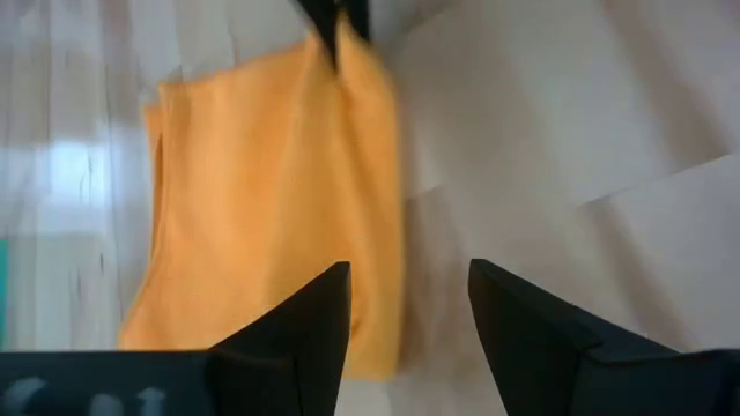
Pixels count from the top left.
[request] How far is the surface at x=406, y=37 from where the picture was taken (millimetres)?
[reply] It's roughly 169 mm from the lens.
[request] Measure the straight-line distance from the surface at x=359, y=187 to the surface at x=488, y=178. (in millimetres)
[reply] Roughly 52 mm in a straight line.
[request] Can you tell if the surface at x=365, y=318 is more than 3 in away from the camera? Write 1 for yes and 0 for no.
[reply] 1
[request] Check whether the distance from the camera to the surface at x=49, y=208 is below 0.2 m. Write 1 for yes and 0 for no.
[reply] 0
